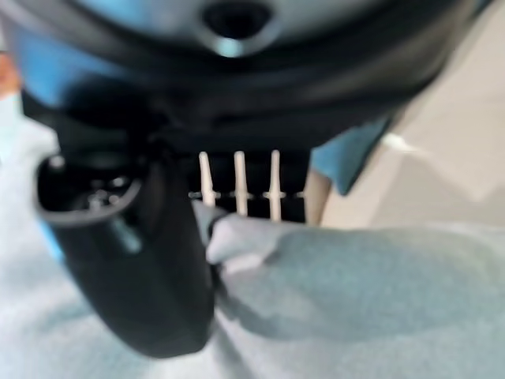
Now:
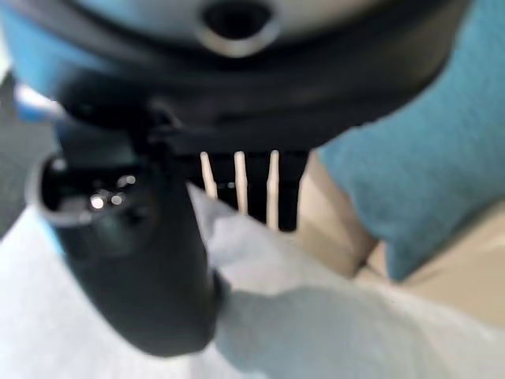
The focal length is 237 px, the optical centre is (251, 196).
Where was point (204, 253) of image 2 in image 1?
on the gripper
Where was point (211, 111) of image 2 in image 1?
on the gripper
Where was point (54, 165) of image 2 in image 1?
on the gripper
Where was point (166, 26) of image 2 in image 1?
on the gripper
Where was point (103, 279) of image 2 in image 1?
on the gripper
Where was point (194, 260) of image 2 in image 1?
on the gripper
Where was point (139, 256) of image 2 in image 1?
on the gripper
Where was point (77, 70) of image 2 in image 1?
on the gripper
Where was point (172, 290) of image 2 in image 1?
on the gripper
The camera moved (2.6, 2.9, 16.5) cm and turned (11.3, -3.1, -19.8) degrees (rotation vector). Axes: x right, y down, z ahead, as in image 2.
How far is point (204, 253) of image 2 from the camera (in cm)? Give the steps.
Match in image 1: it moves with the camera, so can't triangulate
Estimated depth ≈ 8.3 cm
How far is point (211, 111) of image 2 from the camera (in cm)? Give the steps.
Match in image 1: it moves with the camera, so can't triangulate
Estimated depth ≈ 5.4 cm
